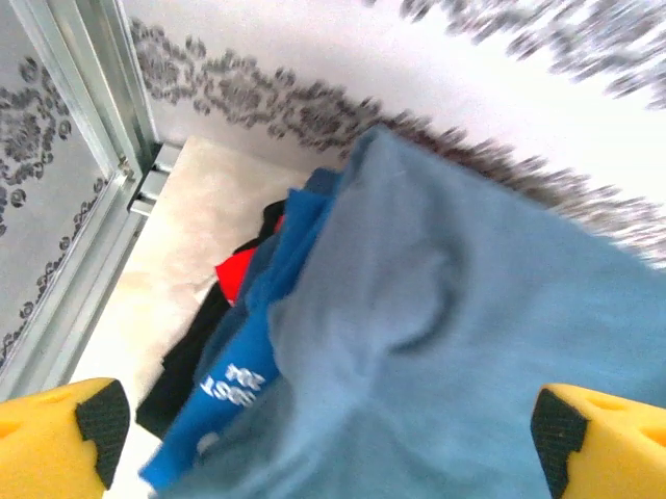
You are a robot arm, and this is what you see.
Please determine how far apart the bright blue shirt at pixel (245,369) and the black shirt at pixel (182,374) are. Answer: 9.0 centimetres
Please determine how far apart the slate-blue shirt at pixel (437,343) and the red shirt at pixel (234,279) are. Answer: 12.3 centimetres
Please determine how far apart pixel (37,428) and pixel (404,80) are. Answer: 24.4 centimetres
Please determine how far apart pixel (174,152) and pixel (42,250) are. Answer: 13.0 centimetres
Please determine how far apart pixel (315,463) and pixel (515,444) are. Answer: 8.8 centimetres
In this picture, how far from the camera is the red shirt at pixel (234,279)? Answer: 24.2 centimetres
